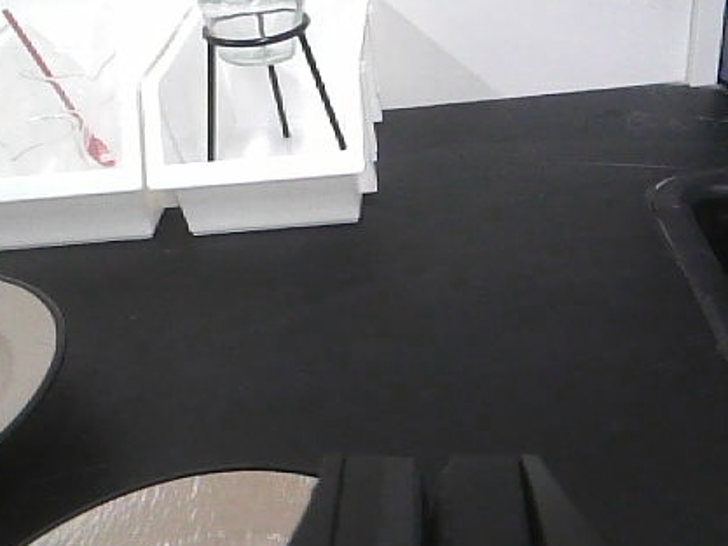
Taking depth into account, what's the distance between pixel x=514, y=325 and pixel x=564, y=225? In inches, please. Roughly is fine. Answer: roughly 5in
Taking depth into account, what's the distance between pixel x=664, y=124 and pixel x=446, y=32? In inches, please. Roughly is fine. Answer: roughly 8in
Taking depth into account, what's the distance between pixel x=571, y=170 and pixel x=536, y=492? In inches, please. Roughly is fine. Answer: roughly 24in
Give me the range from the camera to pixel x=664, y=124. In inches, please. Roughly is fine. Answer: roughly 29in
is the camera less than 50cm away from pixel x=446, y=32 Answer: no
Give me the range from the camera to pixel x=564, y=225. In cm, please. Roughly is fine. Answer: roughly 62cm
